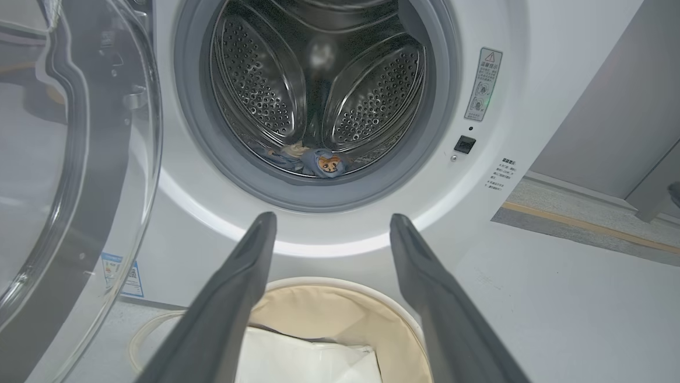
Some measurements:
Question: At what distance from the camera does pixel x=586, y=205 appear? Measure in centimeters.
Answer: approximately 146.4 centimeters

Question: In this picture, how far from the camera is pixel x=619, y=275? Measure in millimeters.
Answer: approximately 1169 millimeters

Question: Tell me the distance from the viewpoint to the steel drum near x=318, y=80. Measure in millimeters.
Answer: approximately 665 millimeters

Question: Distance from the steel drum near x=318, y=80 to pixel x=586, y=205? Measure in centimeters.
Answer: approximately 160.8 centimeters

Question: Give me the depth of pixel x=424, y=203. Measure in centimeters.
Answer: approximately 44.3 centimeters

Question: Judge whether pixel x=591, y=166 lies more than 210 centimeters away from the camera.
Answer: no

